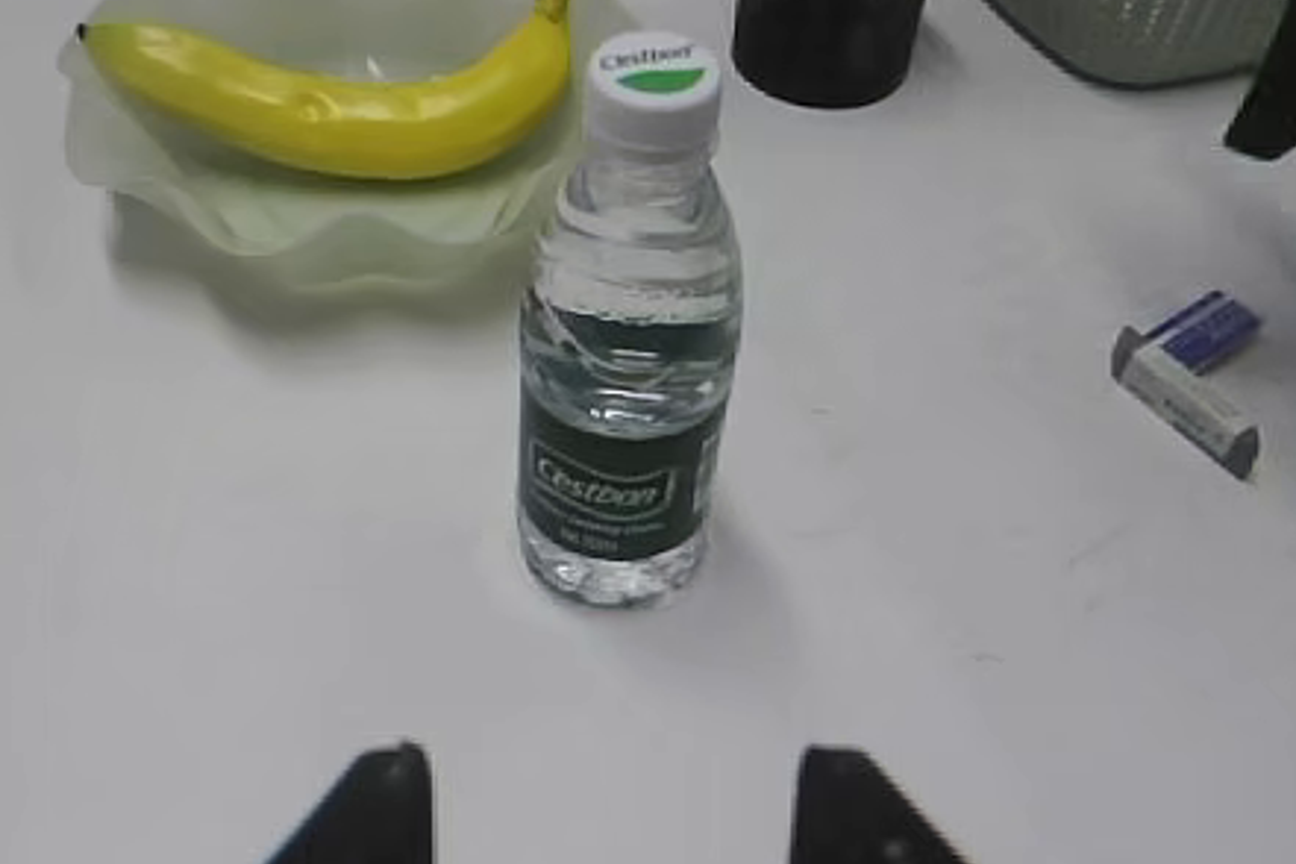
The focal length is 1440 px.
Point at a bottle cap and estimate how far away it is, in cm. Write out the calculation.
Pixel: (650, 77)
Endpoints: (586, 94), (718, 94)
Size in the image = 718 − 586 = 132 px
True size ≈ 2.9 cm
Distance from the camera = focal length × true size ÷ size in the image = 1440 × 2.9 ÷ 132 = 31.6 cm
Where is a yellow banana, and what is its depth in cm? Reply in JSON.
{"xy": [318, 121], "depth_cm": 53.3}
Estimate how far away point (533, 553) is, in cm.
43.2
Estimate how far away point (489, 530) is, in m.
0.450
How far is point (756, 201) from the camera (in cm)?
56.6
